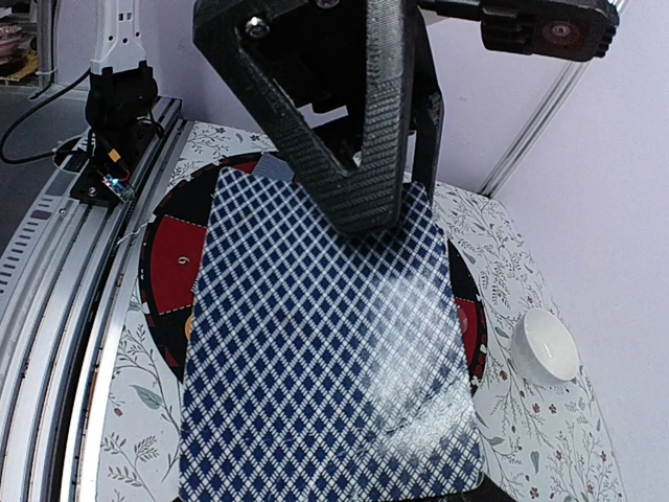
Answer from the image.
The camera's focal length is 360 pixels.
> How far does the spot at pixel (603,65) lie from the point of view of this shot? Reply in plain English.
The distance between the lens and the spot at pixel (603,65) is 52.0 centimeters.
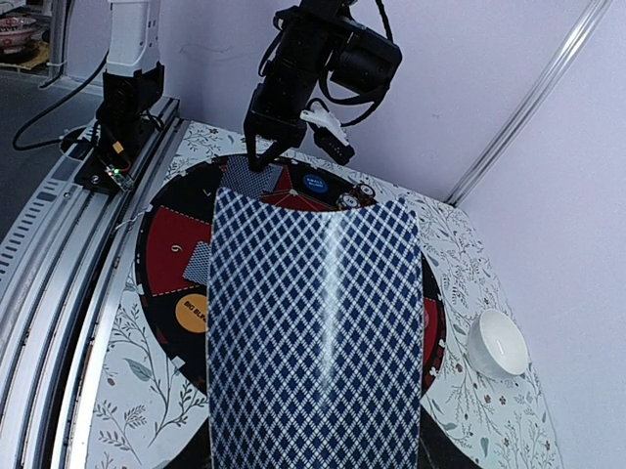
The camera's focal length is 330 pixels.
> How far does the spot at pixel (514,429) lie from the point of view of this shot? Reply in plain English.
The distance between the lens and the spot at pixel (514,429) is 40.3 centimeters.
